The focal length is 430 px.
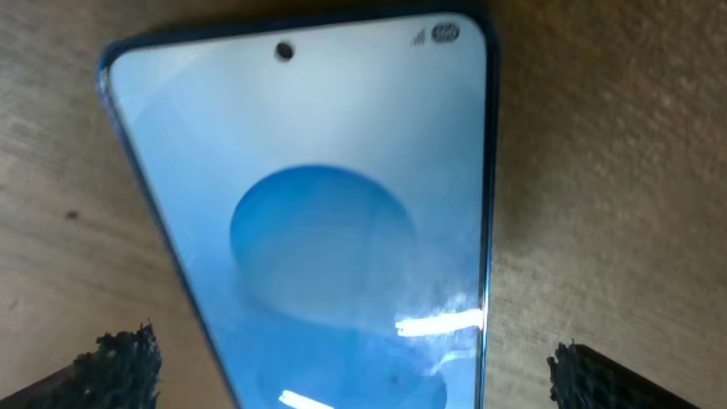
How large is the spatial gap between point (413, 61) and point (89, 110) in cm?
7.4

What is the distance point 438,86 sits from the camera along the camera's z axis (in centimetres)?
8.6

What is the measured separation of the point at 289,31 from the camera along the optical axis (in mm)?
82

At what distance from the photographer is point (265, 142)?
0.306ft

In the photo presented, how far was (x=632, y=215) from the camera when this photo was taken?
0.106 m

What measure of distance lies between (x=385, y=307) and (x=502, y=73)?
6.5 cm

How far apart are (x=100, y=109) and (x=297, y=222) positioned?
0.168ft

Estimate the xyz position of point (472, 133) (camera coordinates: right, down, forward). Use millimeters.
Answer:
(23, -15, 91)

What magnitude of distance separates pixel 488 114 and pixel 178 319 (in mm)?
105

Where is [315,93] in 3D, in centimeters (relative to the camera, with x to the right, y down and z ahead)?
(-1.0, -2.2, 8.7)

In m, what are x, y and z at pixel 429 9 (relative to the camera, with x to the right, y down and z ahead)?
(0.012, -0.037, 0.081)

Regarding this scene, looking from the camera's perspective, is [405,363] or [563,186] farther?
[405,363]

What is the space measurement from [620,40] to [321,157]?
65mm

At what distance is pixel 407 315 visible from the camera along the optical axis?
0.116 metres

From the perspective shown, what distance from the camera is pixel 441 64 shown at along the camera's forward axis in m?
0.084

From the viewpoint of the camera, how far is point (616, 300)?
119 mm

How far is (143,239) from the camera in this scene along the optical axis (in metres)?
0.115

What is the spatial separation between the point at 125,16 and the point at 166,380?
0.372ft

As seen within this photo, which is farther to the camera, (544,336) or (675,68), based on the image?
(544,336)

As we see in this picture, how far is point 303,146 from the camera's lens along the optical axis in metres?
0.093
